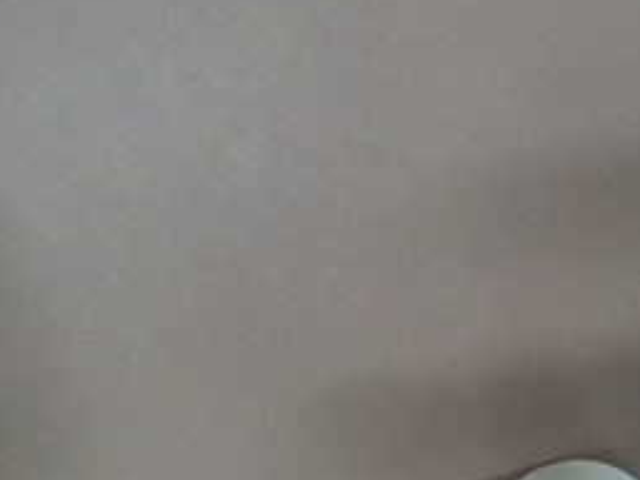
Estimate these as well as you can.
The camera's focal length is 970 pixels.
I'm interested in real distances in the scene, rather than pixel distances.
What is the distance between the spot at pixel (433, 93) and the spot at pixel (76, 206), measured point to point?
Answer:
I'd say 12.0 cm.
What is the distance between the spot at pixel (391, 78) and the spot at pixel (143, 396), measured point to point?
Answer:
I'd say 13.0 cm.
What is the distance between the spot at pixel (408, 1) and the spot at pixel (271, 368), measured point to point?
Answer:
I'd say 12.5 cm.
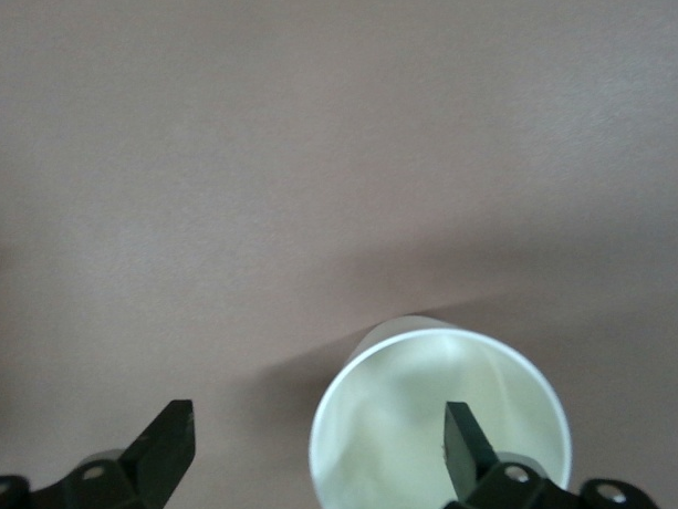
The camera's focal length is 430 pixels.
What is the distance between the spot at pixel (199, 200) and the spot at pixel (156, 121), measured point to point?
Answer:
I'd say 4.5 cm.
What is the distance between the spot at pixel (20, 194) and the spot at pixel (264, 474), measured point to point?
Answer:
I'd say 18.8 cm.
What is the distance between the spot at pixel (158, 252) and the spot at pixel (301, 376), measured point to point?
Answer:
I'd say 9.4 cm.
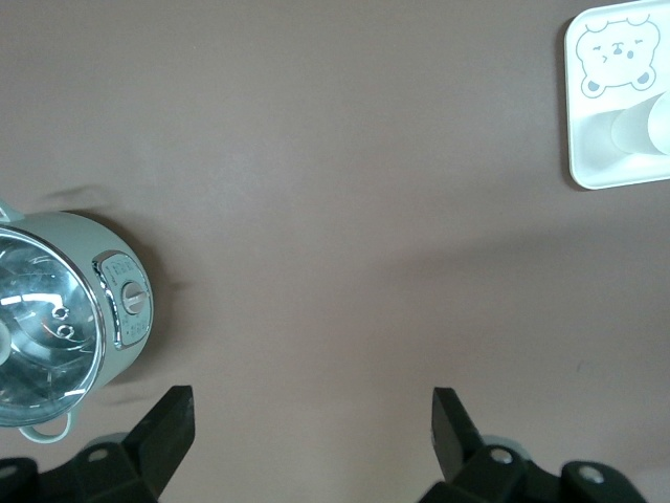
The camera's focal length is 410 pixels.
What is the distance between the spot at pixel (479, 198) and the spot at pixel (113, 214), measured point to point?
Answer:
I'd say 50.9 cm.
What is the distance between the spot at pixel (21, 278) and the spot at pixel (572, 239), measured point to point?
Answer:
I'd say 72.1 cm.
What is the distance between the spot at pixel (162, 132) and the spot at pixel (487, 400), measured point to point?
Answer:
I'd say 60.0 cm.
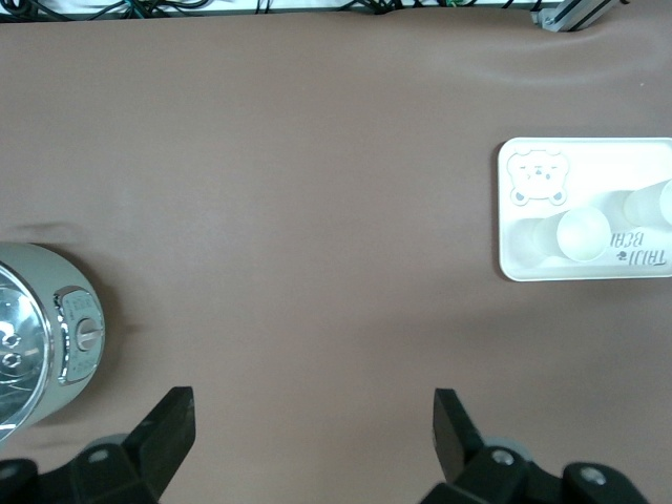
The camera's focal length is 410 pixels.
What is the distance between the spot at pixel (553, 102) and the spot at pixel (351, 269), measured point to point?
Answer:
I'd say 41.6 cm.
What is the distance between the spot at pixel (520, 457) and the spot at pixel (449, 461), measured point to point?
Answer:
I'd say 2.8 cm.
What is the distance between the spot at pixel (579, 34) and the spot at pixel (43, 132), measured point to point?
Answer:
I'd say 83.0 cm.
